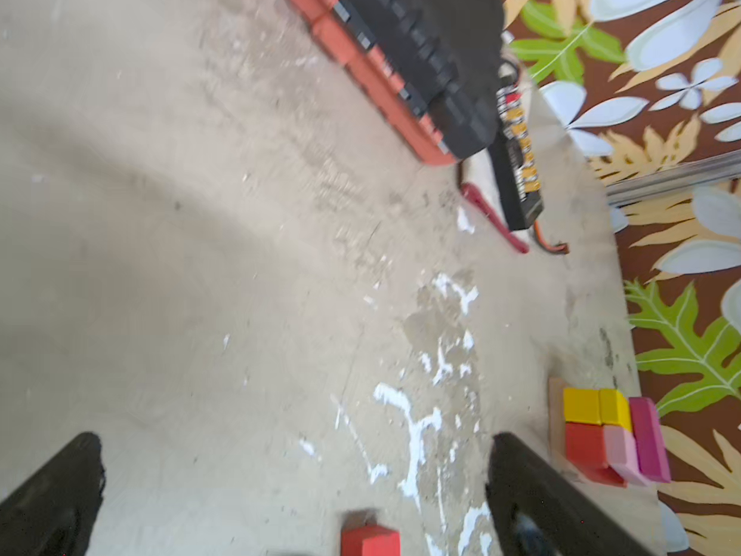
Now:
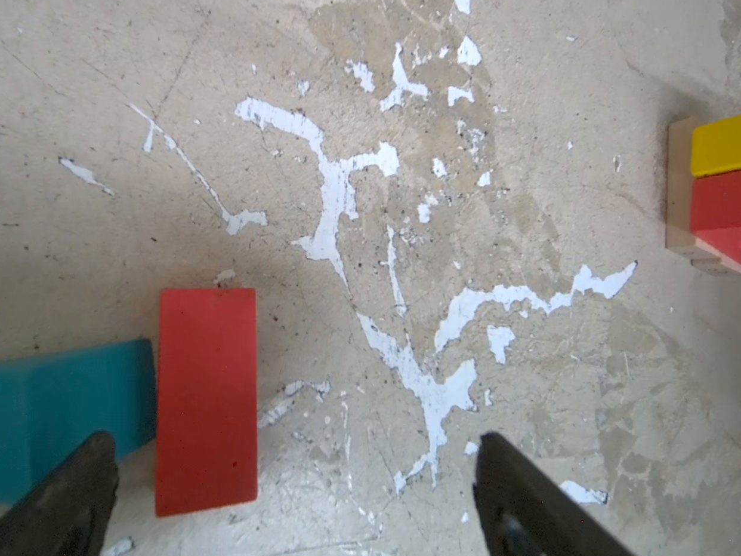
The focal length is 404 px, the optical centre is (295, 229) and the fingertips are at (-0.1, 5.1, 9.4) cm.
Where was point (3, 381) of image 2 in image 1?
out of view
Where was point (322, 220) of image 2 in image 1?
[410, 466]
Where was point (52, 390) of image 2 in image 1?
out of view
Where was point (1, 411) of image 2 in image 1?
out of view
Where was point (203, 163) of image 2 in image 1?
[360, 432]
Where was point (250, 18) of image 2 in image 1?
[380, 328]
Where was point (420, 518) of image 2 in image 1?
out of view
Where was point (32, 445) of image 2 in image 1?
out of view
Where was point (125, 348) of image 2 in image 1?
out of view
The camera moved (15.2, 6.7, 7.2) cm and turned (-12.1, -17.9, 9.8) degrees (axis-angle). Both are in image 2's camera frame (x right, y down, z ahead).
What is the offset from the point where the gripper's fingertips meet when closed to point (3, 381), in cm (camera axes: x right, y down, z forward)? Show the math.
In image 1: out of view, so can't triangulate
Depth by eye ≈ 9.6 cm
Right of the camera ≈ -6.9 cm
Down from the camera ≈ 3.4 cm
From the fingertips = (right, down, depth) - fingertips = (-6.9, 3.4, 9.6) - (-0.1, 5.1, 9.4) = (-6.8, -1.7, 0.2) cm
Between the fingers? no
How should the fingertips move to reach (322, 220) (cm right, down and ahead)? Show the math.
In image 1: (410, 466)
Lens distortion: small
Without the rotation = (410, 466) rotated by (12.1, 17.9, -9.8) degrees = (582, 356)
Disparity in x = 582 - 322 = 260 px
Pixels from centre = 582 - 295 = 287 px
Depth = (focal length × move right - pixels from centre × move ahead) / disparity = (404 × 15.2 - 287 × 7.2) / 260 = (6140.8 - 2066.4) / 260 = 4074.4 / 260 = 15.7 cm
Right of the camera = (x - centre x) × depth / focal length = (322 - 295) × 15.7 / 404 = 1.0 cm
Down from the camera = (y - centre y) × depth / focal length = (220 - 229) × 15.7 / 404 = -0.3 cm
From the fingertips = (right, down, depth) - fingertips = (1.0, -0.3, 15.7) - (-0.1, 5.1, 9.4) = (1.1, -5.4, 6.3) cm
Between the fingers? no
